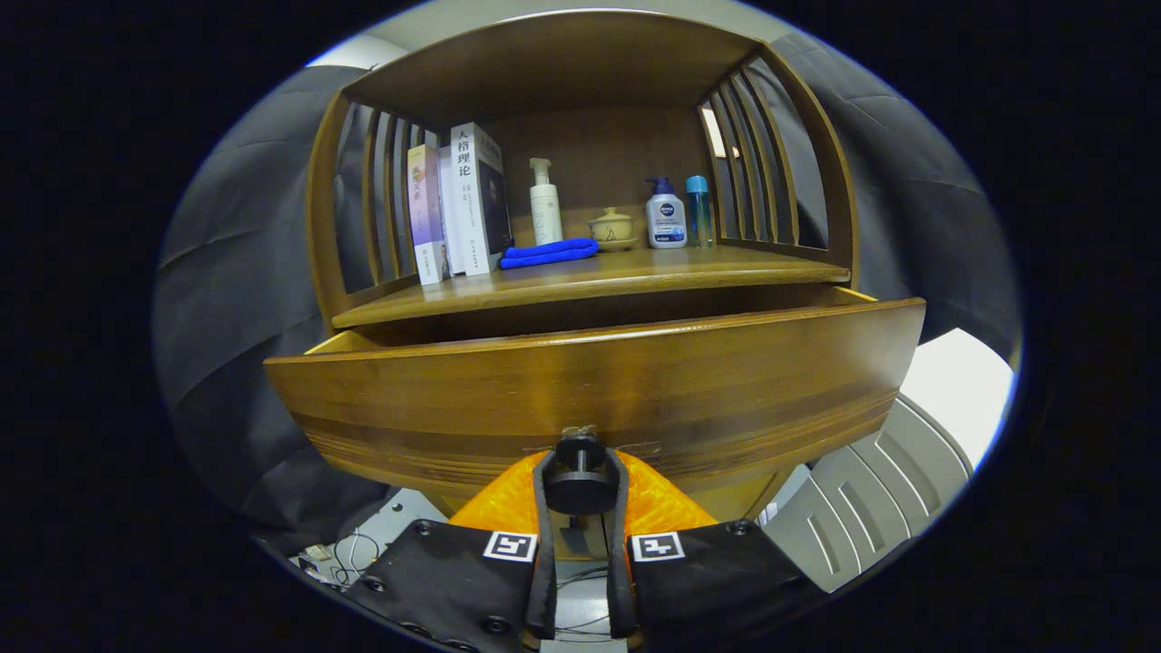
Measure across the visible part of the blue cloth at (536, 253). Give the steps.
True size ≈ 13.0 cm
Opposite edges: (501, 259), (598, 245)
Apparent size = sqrt((598 - 501)^2 + (259 - 245)^2) = 98 px
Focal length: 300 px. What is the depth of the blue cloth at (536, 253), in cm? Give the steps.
Distance from the camera = focal length * true size / apparent size = 300 * 13.0 / 98 = 39.8 cm
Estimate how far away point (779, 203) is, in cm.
28.7
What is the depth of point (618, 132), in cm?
43.3
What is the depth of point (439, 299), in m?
0.221
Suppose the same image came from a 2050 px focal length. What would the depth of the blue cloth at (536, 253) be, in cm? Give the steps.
Distance from the camera = focal length * true size / apparent size = 2050 * 13.0 / 98 = 271.9 cm
